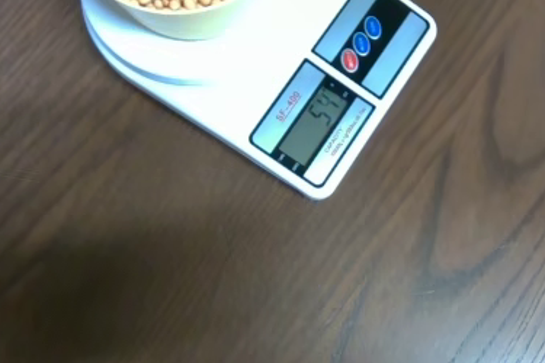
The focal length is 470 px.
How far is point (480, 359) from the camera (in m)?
0.299
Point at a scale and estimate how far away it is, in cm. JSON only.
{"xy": [287, 86], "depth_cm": 30.1}
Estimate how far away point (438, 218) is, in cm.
31.3
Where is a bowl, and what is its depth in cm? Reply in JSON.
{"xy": [188, 25], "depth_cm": 25.2}
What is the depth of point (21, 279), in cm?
29.4
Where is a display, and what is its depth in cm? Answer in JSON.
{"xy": [310, 129], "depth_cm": 30.0}
